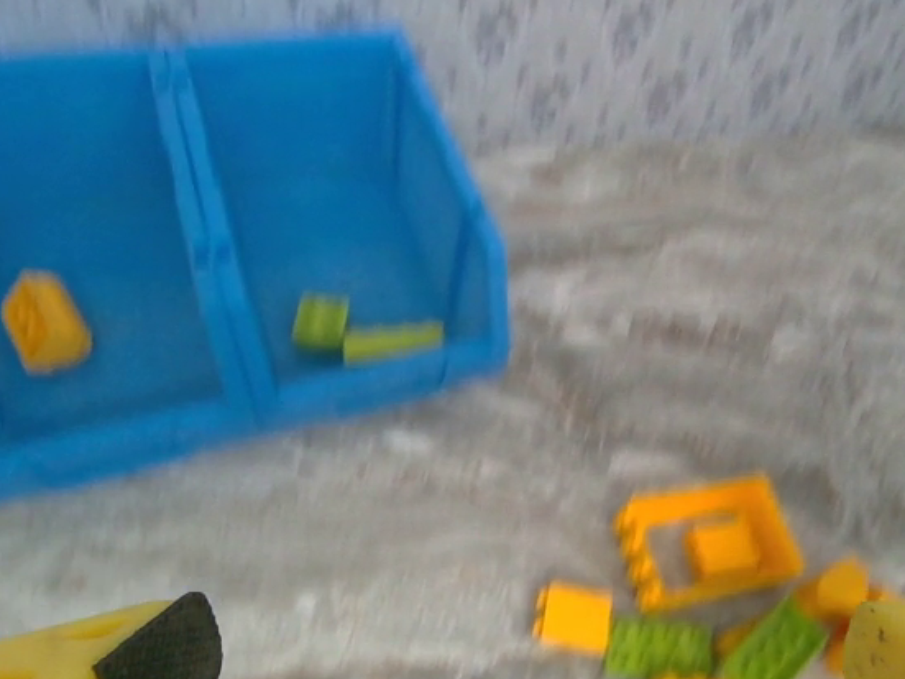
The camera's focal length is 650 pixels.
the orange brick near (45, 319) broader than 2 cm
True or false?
True
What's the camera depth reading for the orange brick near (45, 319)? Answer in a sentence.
The orange brick near (45, 319) sits about 37.9 cm away.
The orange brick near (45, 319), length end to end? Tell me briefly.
Probably 6.1 cm.
